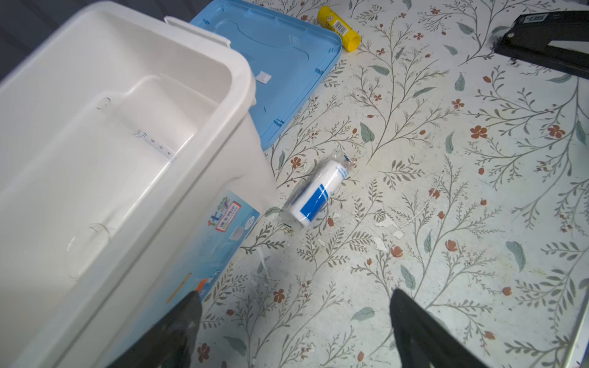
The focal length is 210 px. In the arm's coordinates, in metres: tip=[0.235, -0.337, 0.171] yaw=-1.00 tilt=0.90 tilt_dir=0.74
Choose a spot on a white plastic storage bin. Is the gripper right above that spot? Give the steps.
White plastic storage bin: at (132, 156)
Where the gripper would land: (321, 290)
Error right in the picture ~ -0.253 m
Error up in the picture ~ 0.161 m
Picture right, in the arm's axes = (cos(yaw), sin(yaw)) = (cos(-1.00), sin(-1.00)) = (0.540, -0.841)
Picture up, in the arm's axes = (-sin(yaw), cos(yaw)) = (0.841, 0.540)
Move = error right * picture right + error up * picture up = -0.253 * (0.540, -0.841) + 0.161 * (0.841, 0.540) = (-0.001, 0.300) m
Goal = tip + move = (0.235, -0.337) + (-0.001, 0.300) = (0.234, -0.037) m
Length of the move = sqrt((-0.001)**2 + 0.300**2) = 0.300 m
Lined up (within 0.02 m)? 0.300 >= 0.02, so no
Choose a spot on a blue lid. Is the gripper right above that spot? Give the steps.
Blue lid: at (289, 49)
Where the gripper would land: (321, 290)
Error right in the picture ~ -0.035 m
Error up in the picture ~ 0.367 m
Picture right, in the arm's axes = (cos(yaw), sin(yaw)) = (cos(-1.00), sin(-1.00)) = (0.540, -0.841)
Picture up, in the arm's axes = (-sin(yaw), cos(yaw)) = (0.841, 0.540)
Move = error right * picture right + error up * picture up = -0.035 * (0.540, -0.841) + 0.367 * (0.841, 0.540) = (0.290, 0.228) m
Goal = tip + move = (0.235, -0.337) + (0.290, 0.228) = (0.525, -0.109) m
Length of the move = sqrt(0.290**2 + 0.228**2) = 0.369 m
Lined up (within 0.02 m)? 0.369 >= 0.02, so no
